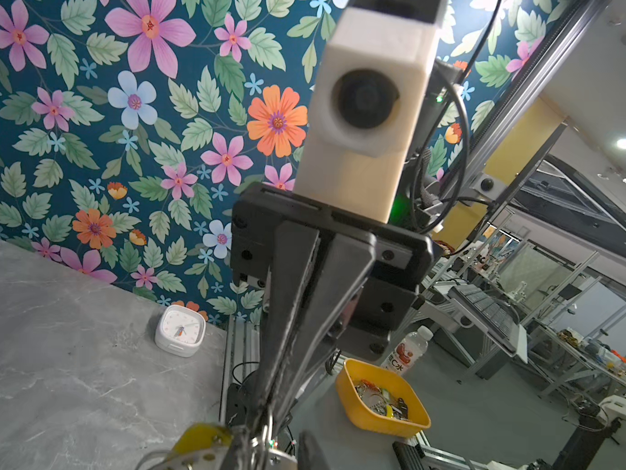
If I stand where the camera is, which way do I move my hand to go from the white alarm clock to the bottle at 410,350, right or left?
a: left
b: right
b
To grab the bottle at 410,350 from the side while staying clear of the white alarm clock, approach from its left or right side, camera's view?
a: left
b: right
b
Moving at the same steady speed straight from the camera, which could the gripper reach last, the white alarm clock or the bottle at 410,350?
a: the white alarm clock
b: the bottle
b
